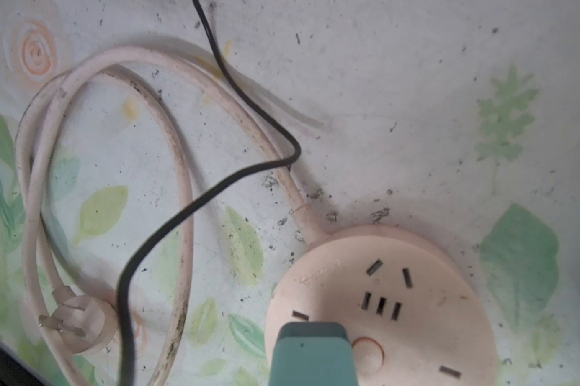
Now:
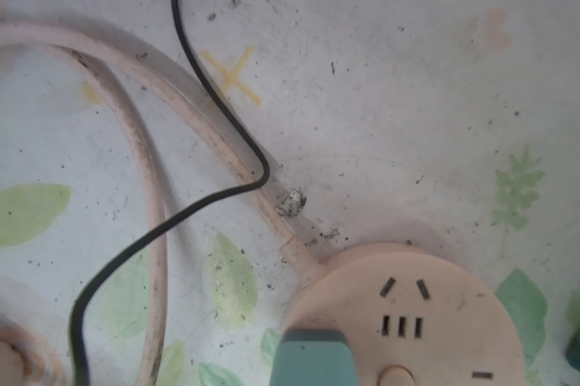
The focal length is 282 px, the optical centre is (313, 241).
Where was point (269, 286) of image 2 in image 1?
[270, 247]
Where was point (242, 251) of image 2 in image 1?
[246, 219]
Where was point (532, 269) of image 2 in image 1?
[534, 202]
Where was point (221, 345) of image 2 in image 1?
[241, 299]
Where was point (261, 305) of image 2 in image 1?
[266, 264]
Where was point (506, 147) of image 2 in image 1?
[487, 72]
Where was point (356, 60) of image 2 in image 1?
[317, 25]
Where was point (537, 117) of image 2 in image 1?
[522, 28]
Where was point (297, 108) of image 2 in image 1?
[272, 85]
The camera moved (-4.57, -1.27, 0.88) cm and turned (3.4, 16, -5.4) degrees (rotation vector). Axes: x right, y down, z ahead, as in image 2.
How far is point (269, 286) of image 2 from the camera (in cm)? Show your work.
Same point in image 1: (270, 247)
Lens distortion: small
Without the rotation = (270, 247) rotated by (-3.4, -16, 5.4) degrees = (182, 257)
Parallax in x = 182 - 269 = -87 px
Pixels from centre = 182 - 313 = -131 px
Depth = (focal length · move right - pixels from centre · move ahead) / parallax = (282 · (-4.57) - (-131) · 0.88) / (-87) = (-1288.74 - (-115.28)) / (-87) = -1173.46 / (-87) = 13.5 cm
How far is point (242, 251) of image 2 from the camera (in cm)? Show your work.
Same point in image 1: (246, 219)
Lens distortion: small
Without the rotation = (246, 219) rotated by (-3.4, -16, 5.4) degrees = (157, 223)
Parallax in x = 157 - 242 = -85 px
Pixels from centre = 157 - 313 = -156 px
Depth = (focal length · move right - pixels from centre · move ahead) / parallax = (282 · (-4.57) - (-156) · 0.88) / (-85) = (-1288.74 - (-137.28)) / (-85) = -1151.46 / (-85) = 13.5 cm
